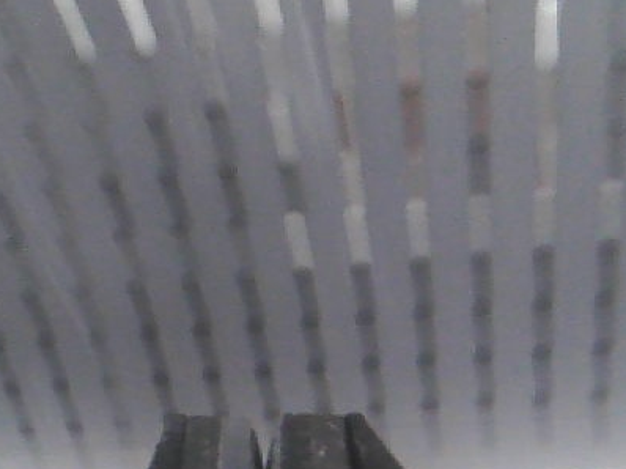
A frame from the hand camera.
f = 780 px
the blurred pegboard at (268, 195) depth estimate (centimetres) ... 21
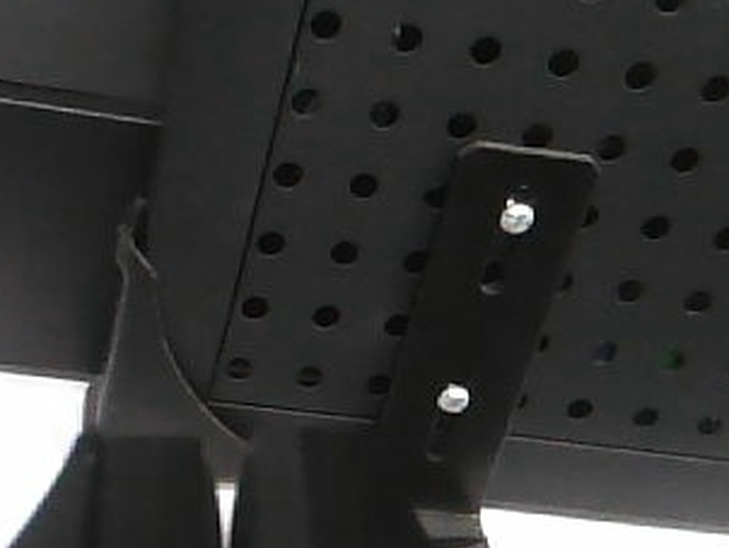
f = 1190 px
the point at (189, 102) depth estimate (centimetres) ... 23
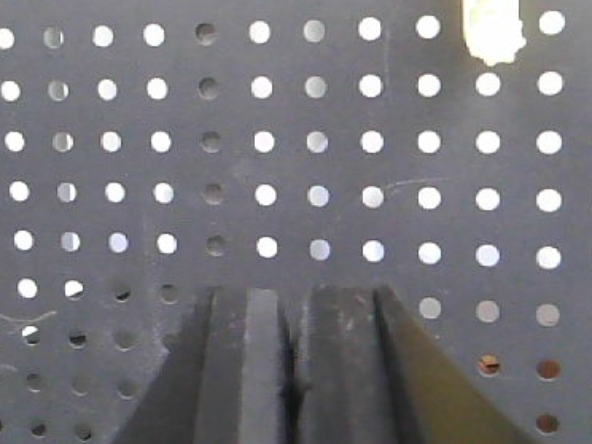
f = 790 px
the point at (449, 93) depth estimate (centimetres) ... 21
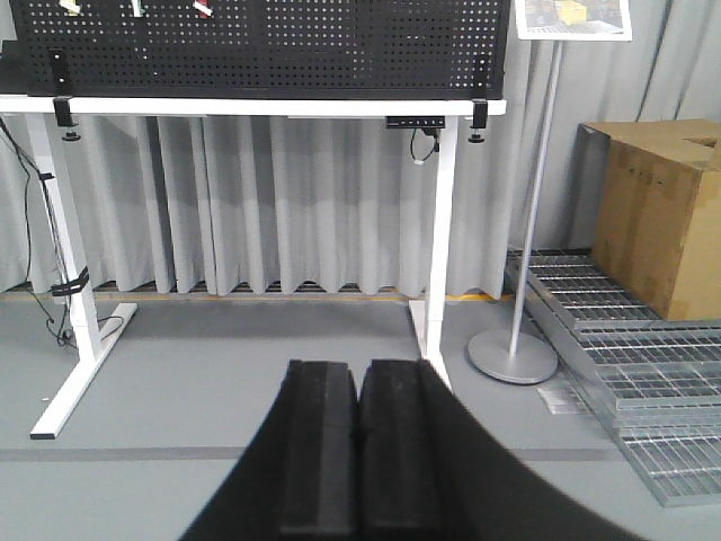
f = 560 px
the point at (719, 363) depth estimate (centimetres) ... 154
